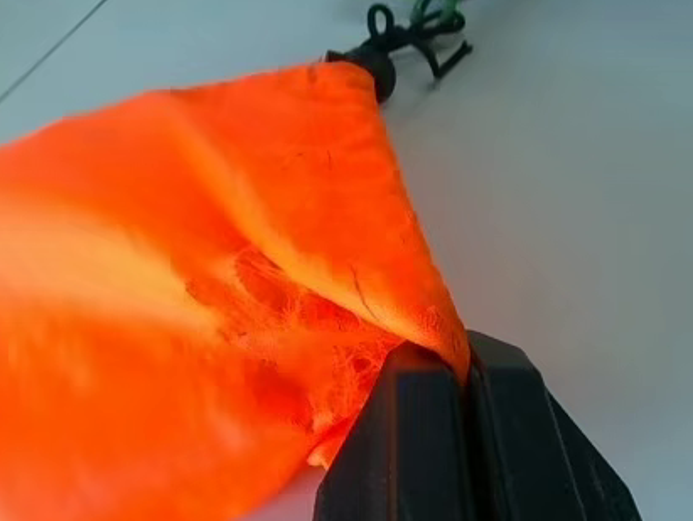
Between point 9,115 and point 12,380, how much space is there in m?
0.172

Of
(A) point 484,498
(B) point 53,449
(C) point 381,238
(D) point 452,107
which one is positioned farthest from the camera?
(D) point 452,107

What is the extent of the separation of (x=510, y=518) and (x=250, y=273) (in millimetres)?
67

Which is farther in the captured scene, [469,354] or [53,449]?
[53,449]

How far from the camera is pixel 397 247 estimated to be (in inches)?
3.77

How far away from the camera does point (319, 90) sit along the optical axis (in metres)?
0.147

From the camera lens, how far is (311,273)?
9.8 cm

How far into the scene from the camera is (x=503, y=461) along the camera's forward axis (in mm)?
64

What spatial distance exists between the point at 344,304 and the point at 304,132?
2.01 inches

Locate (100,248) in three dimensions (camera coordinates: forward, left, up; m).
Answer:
(0.134, 0.048, 0.002)

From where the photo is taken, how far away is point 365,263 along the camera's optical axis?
9.4 cm

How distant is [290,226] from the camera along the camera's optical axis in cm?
10.7

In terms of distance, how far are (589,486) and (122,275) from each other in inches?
3.84

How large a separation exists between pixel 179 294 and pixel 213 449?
2.9 centimetres

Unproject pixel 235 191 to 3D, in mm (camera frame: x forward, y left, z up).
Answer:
(122, 20, 12)

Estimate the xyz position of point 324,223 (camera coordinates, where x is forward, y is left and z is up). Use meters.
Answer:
(0.106, 0.003, 0.006)

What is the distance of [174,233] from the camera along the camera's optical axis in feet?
0.411

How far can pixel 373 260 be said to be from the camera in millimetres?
94

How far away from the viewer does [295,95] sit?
0.482ft

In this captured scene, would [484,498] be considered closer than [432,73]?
Yes

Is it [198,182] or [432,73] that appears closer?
[198,182]

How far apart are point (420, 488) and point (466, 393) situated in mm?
17

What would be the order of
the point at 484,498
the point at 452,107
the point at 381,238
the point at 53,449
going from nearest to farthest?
the point at 484,498 → the point at 381,238 → the point at 53,449 → the point at 452,107
